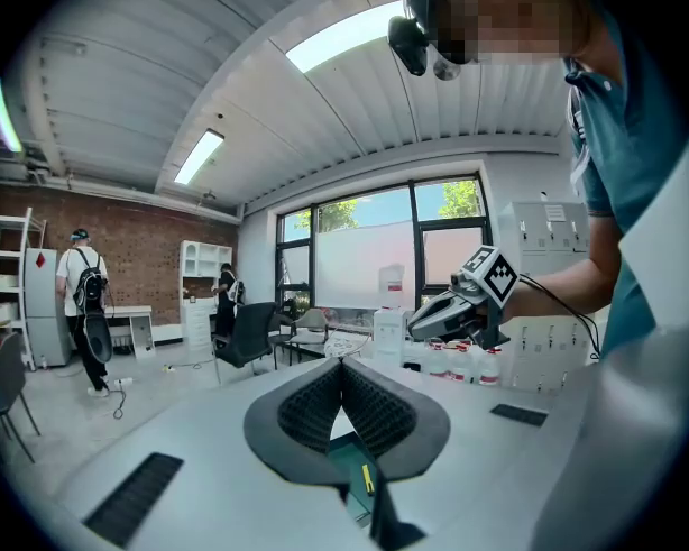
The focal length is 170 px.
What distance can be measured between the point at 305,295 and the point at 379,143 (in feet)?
9.685

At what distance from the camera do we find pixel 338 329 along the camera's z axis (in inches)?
120.83

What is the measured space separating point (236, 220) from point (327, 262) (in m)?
2.580

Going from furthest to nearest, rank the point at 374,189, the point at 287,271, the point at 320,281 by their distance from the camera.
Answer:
the point at 287,271 → the point at 320,281 → the point at 374,189

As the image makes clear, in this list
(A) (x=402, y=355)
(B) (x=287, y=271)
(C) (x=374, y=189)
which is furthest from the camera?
(B) (x=287, y=271)

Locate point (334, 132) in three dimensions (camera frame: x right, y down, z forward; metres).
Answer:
(-0.116, -1.863, 1.814)

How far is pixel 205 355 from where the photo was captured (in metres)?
2.266

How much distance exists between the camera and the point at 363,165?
2311 mm

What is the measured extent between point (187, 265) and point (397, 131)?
14.148 ft

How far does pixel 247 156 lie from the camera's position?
6.733ft

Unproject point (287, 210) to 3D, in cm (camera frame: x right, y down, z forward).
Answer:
(-123.8, -143.1, 345.7)

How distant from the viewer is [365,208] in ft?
9.214

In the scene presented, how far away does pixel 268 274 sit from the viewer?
3.463 meters

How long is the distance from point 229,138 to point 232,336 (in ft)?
8.156

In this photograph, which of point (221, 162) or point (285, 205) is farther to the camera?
point (285, 205)

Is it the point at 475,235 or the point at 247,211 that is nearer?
the point at 475,235

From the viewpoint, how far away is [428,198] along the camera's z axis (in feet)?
7.743

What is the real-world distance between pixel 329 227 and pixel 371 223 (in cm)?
83.9

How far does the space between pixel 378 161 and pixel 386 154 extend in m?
0.157

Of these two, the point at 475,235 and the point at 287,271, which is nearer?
the point at 475,235

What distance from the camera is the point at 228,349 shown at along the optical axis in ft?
4.856

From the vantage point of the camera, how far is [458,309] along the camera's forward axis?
0.233 metres

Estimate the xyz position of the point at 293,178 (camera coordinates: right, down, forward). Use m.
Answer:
(-0.956, -1.824, 2.852)
